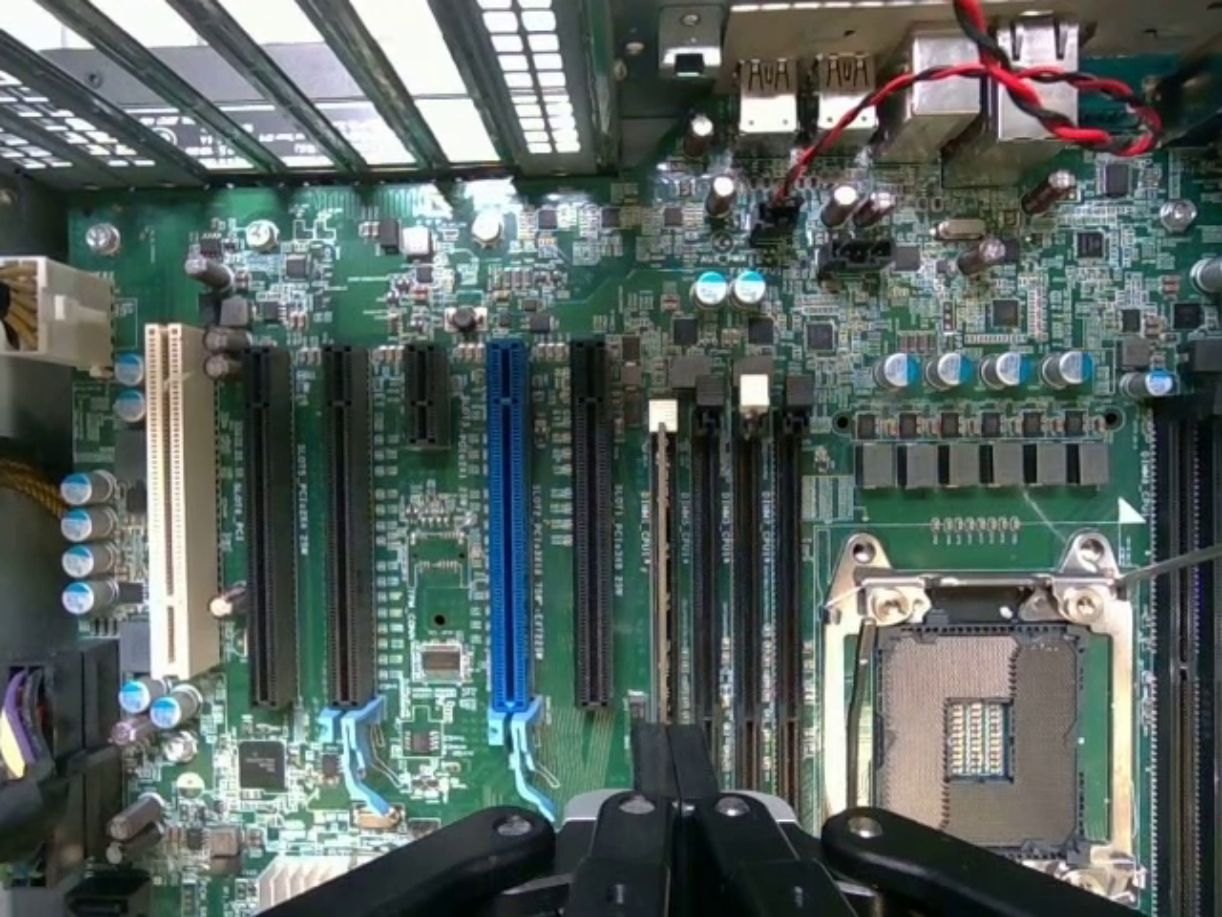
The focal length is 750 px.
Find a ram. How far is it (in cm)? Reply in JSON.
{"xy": [663, 574], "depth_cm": 18.5}
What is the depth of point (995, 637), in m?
0.186
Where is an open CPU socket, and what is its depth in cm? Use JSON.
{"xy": [974, 719], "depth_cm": 18.6}
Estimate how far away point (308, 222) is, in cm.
19.2
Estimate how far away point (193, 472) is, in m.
0.183
